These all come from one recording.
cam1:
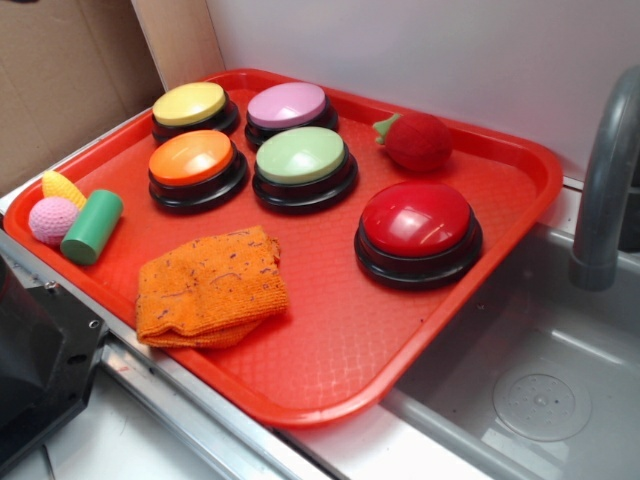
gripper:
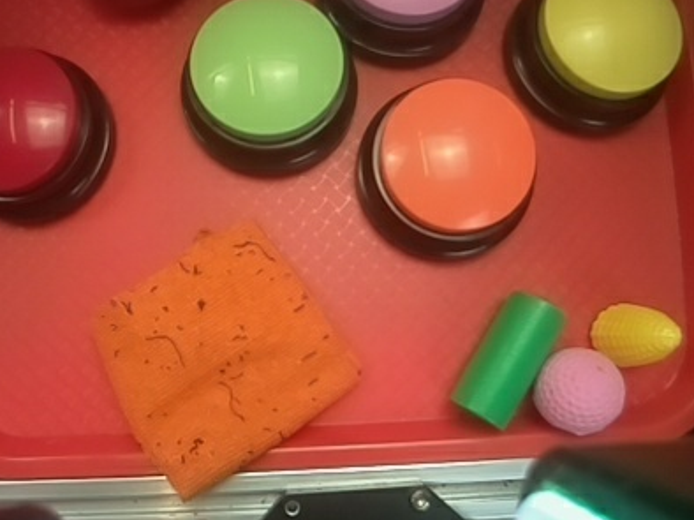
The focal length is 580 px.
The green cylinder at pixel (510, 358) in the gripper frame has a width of 30 millimetres.
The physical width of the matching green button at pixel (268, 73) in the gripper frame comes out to 75 millimetres.
